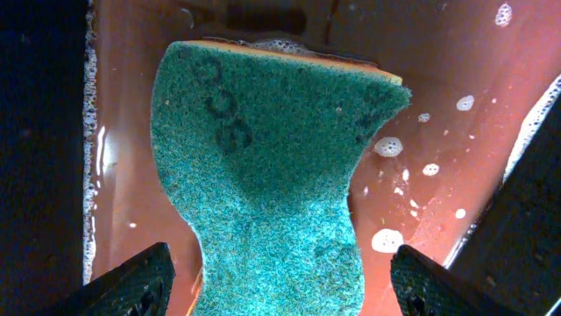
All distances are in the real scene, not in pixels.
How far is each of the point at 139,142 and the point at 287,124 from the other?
0.062 meters

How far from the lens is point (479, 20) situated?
99 millimetres

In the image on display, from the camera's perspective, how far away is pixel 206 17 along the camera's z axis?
9.3 cm

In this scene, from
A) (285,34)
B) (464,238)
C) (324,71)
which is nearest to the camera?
(324,71)

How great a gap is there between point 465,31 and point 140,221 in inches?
5.79

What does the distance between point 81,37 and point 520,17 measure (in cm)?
15.0

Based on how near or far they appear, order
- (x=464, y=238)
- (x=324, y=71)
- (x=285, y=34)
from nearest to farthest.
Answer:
(x=324, y=71)
(x=285, y=34)
(x=464, y=238)

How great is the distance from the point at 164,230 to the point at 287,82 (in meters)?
0.089

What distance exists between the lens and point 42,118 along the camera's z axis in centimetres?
8.7

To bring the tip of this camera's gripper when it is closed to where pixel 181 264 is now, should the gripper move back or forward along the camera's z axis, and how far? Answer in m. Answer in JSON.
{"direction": "forward", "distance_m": 0.037}

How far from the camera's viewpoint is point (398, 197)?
4.97 inches

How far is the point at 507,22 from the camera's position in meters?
0.100

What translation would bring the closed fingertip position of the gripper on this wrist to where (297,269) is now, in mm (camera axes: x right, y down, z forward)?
(6, 5, 4)

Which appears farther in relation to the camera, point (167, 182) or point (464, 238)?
point (464, 238)

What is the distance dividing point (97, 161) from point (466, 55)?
0.145m

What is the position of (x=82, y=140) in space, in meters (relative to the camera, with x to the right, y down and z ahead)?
(-0.074, -0.007, 0.105)

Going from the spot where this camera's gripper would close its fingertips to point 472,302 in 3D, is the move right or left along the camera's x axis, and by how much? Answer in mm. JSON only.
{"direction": "right", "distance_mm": 41}

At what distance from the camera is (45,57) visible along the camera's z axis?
82 mm

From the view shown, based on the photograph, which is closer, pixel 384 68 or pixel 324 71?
pixel 324 71

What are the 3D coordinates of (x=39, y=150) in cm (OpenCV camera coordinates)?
(-7.7, -0.3, 9.0)

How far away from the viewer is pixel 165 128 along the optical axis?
0.273ft

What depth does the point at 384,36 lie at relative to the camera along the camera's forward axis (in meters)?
0.099

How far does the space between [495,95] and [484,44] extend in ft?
0.069

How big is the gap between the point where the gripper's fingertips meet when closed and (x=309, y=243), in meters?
0.011

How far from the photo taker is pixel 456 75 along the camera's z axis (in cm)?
10.6

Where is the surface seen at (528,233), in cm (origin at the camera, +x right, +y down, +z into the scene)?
(9.8, 3.0, 11.3)
